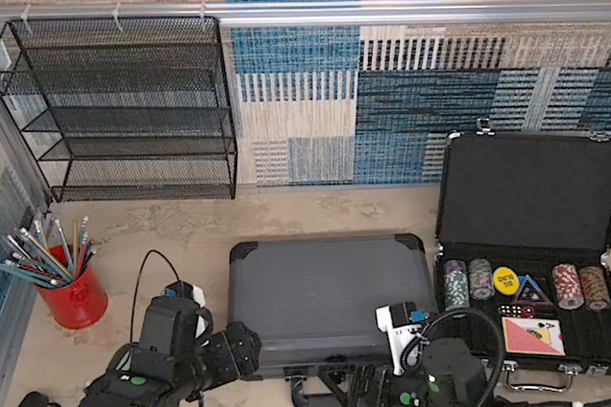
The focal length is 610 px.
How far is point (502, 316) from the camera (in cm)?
101.1
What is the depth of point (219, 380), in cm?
79.1
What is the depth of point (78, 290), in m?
0.97
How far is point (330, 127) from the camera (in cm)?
116.5
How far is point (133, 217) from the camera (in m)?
1.19
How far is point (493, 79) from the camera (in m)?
1.09
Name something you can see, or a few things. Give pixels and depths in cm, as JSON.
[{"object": "black poker set case", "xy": [534, 221], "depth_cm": 105.9}, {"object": "black mesh shelf rack", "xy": [119, 102], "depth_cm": 110.9}, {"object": "grey poker chip stack", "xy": [479, 270], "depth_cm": 105.0}, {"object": "red poker chip stack", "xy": [566, 282], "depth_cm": 102.5}, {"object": "red metal pencil bucket", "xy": [79, 303], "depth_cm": 97.8}, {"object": "brown poker chip stack", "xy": [593, 278], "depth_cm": 103.8}]
